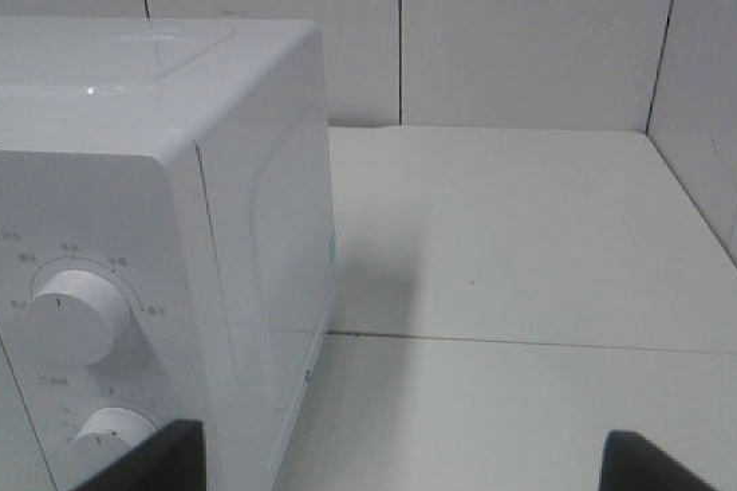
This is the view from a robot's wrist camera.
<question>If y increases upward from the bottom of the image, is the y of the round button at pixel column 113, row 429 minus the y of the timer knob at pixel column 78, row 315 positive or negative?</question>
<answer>negative</answer>
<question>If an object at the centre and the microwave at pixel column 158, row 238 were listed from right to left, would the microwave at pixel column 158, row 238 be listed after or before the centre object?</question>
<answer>after</answer>
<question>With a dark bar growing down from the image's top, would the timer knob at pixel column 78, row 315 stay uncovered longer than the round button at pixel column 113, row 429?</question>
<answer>no</answer>
